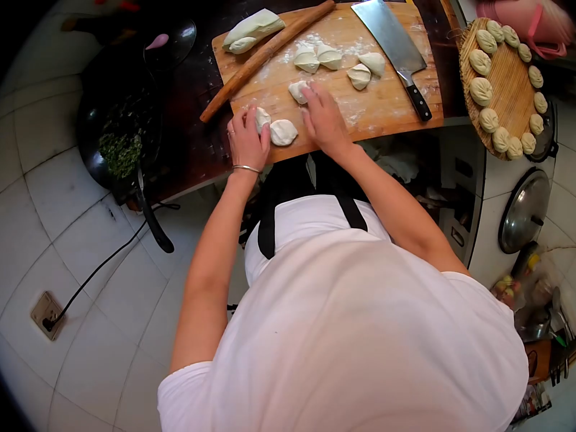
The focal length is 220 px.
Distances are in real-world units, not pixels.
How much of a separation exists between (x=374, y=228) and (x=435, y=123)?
0.342 meters

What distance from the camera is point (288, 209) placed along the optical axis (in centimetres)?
41.0

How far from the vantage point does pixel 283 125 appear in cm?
45.1

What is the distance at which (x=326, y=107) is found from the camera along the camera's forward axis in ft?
1.158

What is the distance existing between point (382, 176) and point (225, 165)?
381 millimetres

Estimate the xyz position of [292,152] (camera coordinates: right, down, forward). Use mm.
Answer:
(8, -145, 489)

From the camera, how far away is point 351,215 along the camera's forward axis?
0.362m

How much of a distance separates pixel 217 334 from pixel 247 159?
0.312 m

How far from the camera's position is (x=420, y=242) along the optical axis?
30.1 cm

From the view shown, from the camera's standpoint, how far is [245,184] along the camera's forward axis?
0.411 meters

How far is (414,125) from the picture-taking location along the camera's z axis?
17.01 inches

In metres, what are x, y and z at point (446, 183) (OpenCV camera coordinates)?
(0.750, -0.168, 0.849)

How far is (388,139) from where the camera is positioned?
113.8 cm

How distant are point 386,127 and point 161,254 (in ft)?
2.792

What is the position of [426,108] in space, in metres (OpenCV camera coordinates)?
(0.306, -0.250, 0.385)

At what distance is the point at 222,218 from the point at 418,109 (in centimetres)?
47.7

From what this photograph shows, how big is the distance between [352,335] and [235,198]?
310mm

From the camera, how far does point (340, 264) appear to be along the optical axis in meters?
0.229
